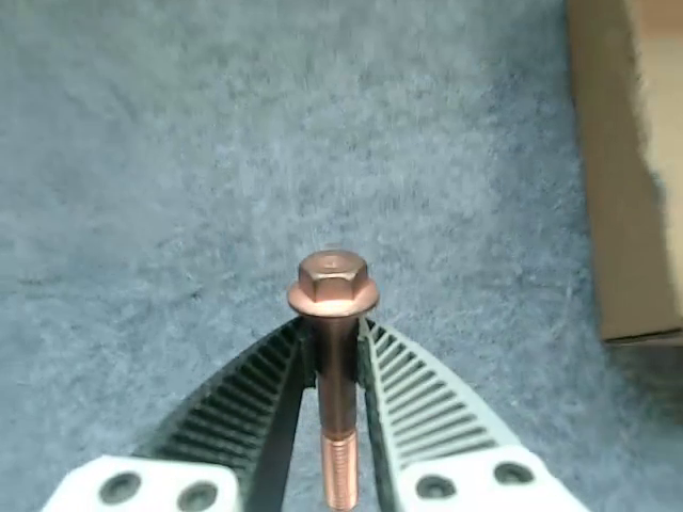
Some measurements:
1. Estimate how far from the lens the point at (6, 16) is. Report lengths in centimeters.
22.9cm
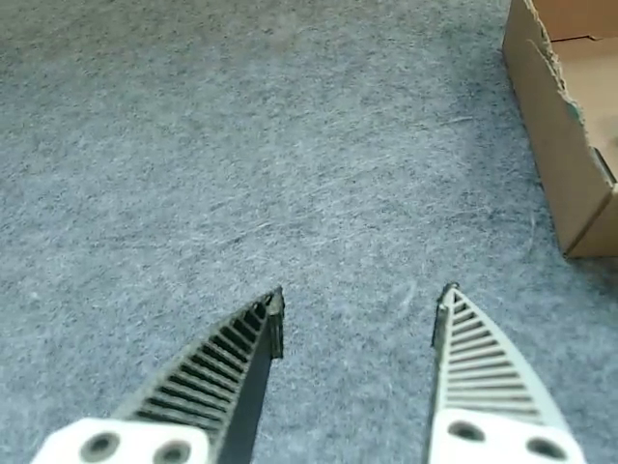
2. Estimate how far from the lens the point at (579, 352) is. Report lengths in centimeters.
17.1cm
